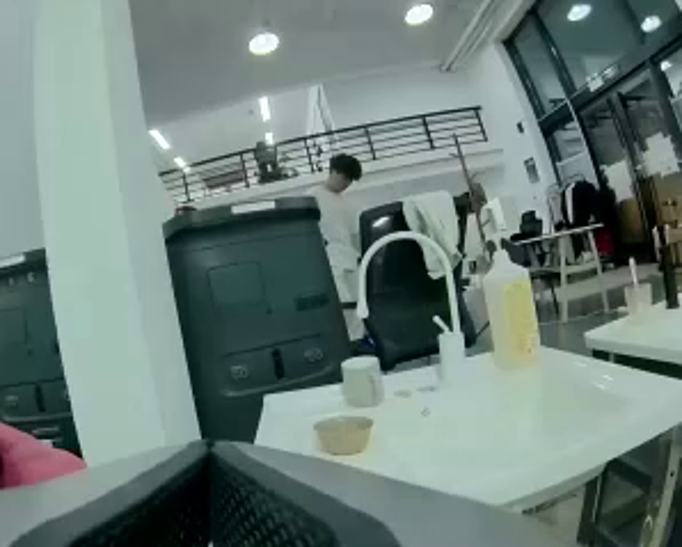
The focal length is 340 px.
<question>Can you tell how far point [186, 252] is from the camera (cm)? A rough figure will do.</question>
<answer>93cm</answer>
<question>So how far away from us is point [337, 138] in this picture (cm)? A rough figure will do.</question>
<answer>678cm</answer>
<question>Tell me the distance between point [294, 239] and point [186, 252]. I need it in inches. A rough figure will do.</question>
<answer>13in</answer>
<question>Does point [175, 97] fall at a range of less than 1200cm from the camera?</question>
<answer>Yes</answer>
